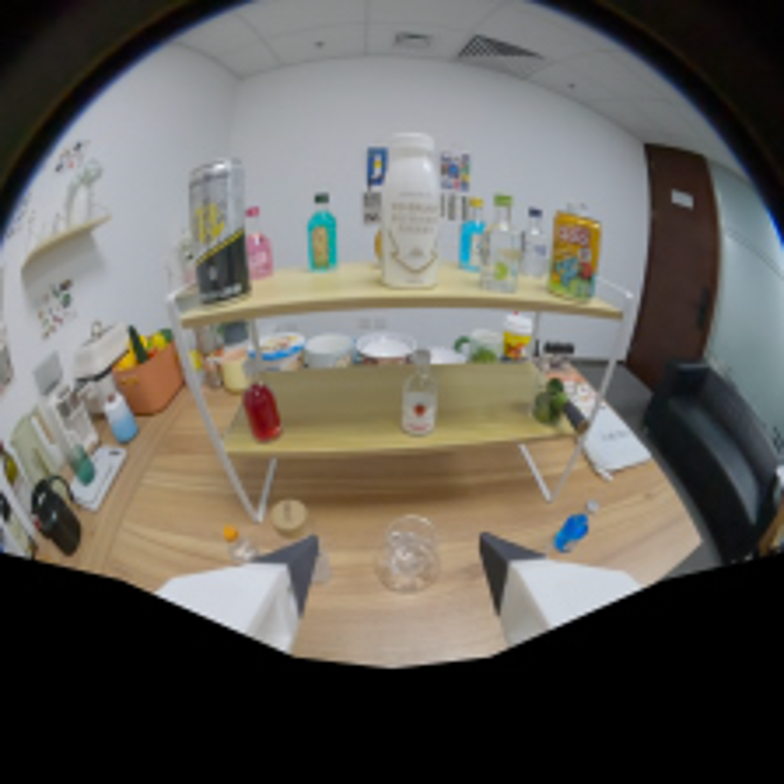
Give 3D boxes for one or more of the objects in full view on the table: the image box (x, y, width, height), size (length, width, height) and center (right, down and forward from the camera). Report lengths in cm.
clear glass cup: [374, 514, 67, 78]; [8.2, 7.5, 7.6]; [2.0, 20.7, 34.2] cm

